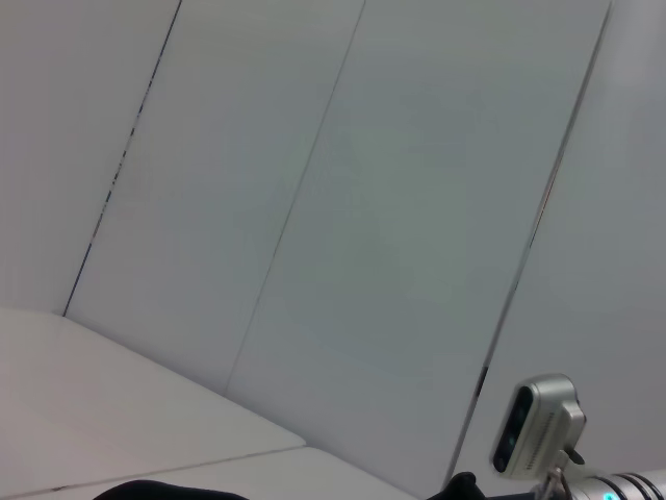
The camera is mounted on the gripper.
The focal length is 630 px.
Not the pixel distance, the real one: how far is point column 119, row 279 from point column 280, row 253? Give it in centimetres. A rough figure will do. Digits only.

33

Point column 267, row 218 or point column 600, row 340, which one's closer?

point column 600, row 340

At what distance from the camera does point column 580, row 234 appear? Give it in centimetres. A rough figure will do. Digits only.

84

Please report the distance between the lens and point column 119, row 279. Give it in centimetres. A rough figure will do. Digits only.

116

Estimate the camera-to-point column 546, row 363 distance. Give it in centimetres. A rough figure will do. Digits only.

83

